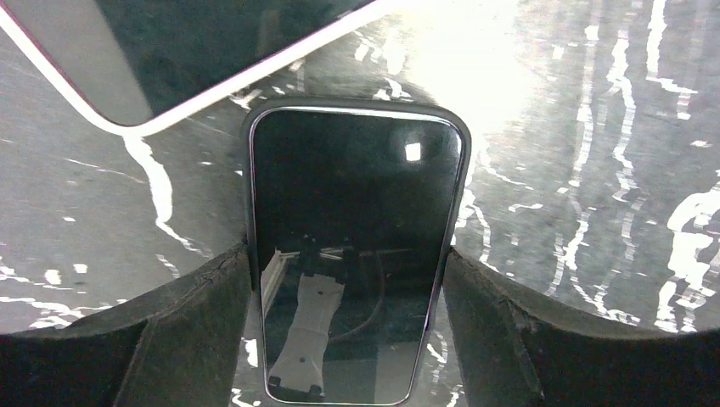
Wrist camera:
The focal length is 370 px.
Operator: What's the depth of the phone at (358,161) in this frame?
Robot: 11.9 centimeters.
